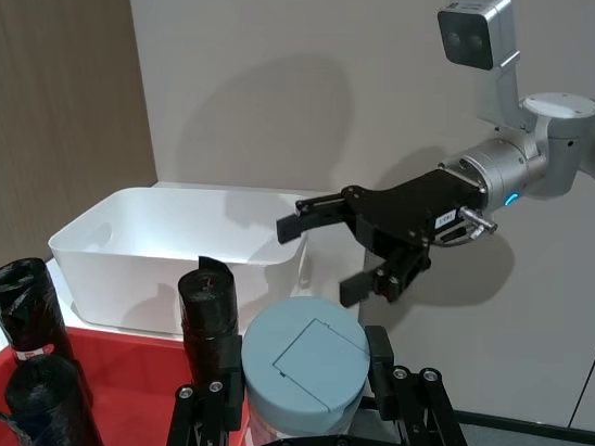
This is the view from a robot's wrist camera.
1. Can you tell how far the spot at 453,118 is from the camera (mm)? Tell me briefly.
The spot at 453,118 lies at roughly 840 millimetres from the camera.
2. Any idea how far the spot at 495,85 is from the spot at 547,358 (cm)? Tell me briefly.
The 3D distance between the spot at 495,85 and the spot at 547,358 comes to 99.7 centimetres.
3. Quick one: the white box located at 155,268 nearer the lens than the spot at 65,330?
No.
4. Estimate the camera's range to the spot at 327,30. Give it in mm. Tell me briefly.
From the viewpoint of this photo, the spot at 327,30 is 805 millimetres away.
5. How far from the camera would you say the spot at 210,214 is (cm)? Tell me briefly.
The camera is separated from the spot at 210,214 by 65.6 centimetres.
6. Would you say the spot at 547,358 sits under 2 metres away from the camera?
Yes.
